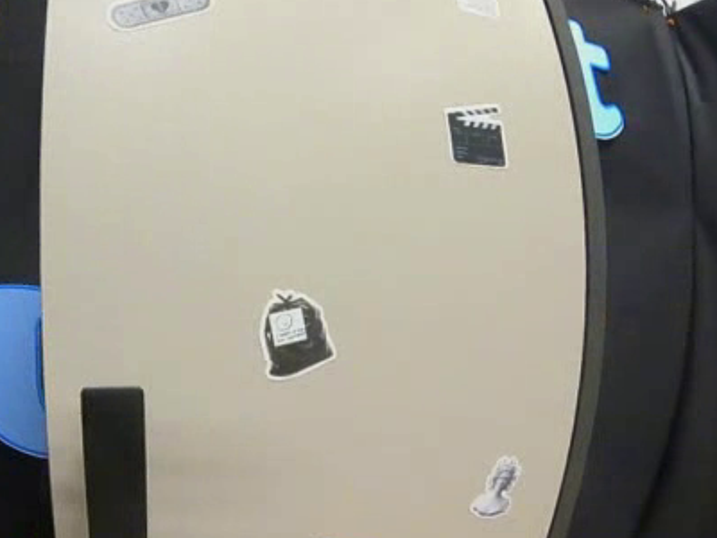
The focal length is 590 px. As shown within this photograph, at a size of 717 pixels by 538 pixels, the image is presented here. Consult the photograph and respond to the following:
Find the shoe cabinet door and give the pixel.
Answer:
(316, 361)

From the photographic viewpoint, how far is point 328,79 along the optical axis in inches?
11.83

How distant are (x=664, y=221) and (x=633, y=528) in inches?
26.07

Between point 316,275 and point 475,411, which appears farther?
point 475,411

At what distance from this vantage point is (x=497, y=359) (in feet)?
1.142

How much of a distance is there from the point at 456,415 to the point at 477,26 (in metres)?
0.276

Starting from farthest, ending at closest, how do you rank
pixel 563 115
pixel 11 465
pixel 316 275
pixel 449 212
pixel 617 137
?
pixel 617 137, pixel 11 465, pixel 563 115, pixel 449 212, pixel 316 275

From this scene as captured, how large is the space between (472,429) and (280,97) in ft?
0.782

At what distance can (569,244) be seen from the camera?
0.379 meters

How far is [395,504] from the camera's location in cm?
31.5

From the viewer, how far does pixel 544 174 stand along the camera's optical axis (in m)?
0.371

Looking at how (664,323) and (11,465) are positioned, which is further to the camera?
(664,323)

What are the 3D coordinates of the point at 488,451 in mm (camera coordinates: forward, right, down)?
(346, 87, 124)

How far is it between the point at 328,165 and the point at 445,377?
0.483ft

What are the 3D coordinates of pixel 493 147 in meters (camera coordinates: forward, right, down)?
(0.352, 0.087, -0.084)

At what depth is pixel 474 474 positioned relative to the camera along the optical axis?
1.120 ft

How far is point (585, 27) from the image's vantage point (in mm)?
974

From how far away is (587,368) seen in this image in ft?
1.265
